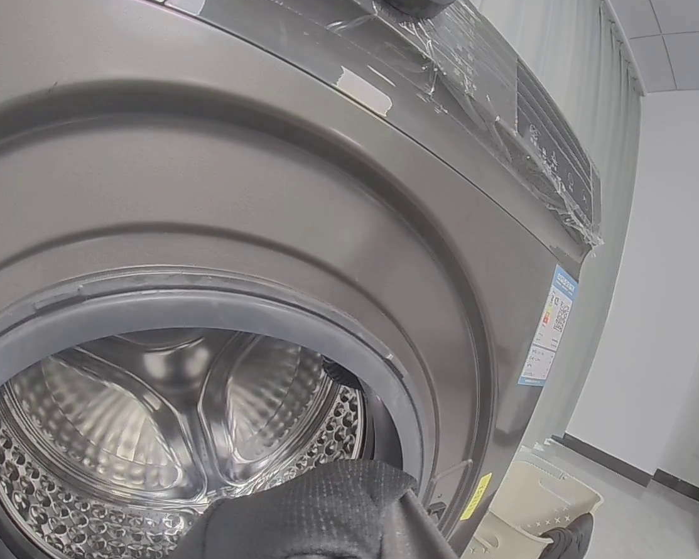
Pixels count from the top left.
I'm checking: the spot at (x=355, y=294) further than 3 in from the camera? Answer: Yes.
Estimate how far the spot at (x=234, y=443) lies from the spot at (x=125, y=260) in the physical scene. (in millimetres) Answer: 444 mm.
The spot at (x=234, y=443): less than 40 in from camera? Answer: Yes.
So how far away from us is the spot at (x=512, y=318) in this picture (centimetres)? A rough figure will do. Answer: 23 cm.
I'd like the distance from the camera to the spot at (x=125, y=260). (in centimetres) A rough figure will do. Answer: 11 cm.
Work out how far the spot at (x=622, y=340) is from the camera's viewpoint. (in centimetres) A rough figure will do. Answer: 172 cm.
